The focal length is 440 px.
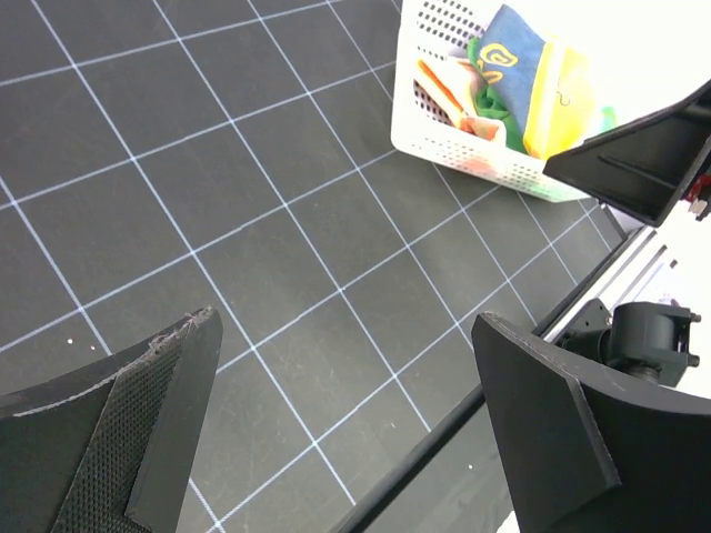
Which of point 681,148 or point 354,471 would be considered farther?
point 354,471

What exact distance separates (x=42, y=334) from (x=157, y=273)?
0.100 m

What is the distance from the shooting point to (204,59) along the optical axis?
0.476 meters

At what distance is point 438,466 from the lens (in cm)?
45.5

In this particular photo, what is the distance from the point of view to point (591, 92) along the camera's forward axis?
54.6cm

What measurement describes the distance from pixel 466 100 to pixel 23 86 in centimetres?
48.3

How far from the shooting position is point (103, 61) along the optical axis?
0.432m

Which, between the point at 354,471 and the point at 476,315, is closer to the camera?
the point at 354,471

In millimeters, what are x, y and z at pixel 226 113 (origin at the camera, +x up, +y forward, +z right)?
(168, 469, -141)

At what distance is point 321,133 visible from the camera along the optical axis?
1.672ft

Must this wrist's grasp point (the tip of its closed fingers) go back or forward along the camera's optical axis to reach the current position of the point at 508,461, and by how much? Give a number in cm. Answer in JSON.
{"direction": "back", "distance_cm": 3.0}

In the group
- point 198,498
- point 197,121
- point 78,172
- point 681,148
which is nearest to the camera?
point 681,148

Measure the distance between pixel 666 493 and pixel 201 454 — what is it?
0.381 meters

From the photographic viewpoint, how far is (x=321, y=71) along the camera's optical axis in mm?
534

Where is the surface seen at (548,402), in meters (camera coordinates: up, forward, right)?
(-0.029, 0.095, 0.042)

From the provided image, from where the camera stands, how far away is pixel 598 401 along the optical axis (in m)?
0.076

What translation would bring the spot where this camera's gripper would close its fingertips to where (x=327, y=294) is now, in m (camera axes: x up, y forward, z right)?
(-0.009, 0.310, -0.028)

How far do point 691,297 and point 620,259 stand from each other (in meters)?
0.161

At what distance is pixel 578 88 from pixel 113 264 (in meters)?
0.561

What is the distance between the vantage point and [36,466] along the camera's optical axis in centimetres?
6.3

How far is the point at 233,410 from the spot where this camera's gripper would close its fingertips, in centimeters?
28.9

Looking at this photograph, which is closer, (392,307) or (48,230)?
(48,230)

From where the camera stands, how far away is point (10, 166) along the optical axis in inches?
14.76

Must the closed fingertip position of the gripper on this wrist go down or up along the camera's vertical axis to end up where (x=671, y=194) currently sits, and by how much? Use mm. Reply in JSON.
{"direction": "up", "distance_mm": 61}

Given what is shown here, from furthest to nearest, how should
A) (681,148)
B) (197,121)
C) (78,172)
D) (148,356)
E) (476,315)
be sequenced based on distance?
(476,315)
(197,121)
(78,172)
(681,148)
(148,356)

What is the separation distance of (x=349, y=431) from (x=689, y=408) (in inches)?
15.59

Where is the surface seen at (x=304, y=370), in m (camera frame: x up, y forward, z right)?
(-0.100, 0.429, -0.051)
